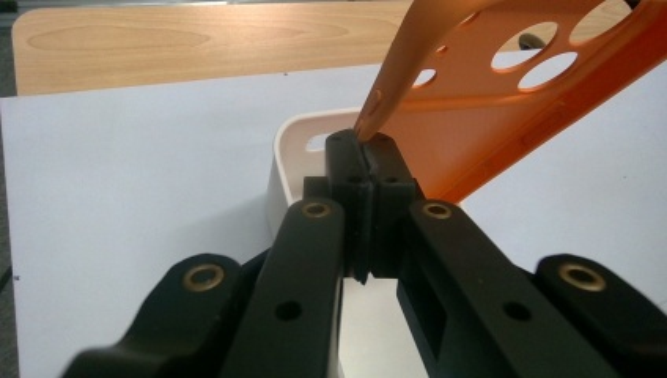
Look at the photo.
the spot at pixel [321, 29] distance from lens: 353 mm.
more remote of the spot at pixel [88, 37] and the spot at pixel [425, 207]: The spot at pixel [88, 37].
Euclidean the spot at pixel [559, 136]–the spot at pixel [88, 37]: 462 mm.
